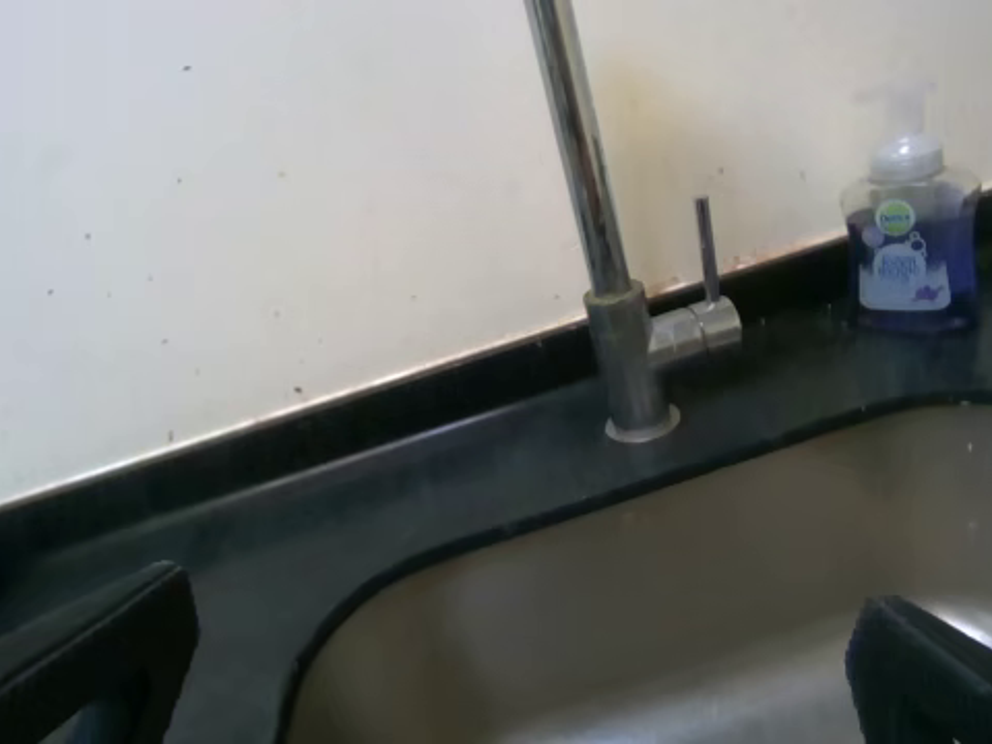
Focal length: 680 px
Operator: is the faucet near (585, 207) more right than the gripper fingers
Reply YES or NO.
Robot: YES
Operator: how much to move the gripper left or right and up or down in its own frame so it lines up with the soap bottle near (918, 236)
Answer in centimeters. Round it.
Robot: Right 23 centimeters, down 4 centimeters
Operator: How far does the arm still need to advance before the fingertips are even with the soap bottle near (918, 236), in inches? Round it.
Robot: Roughly 13 inches
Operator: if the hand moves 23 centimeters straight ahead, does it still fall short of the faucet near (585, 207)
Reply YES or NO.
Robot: YES
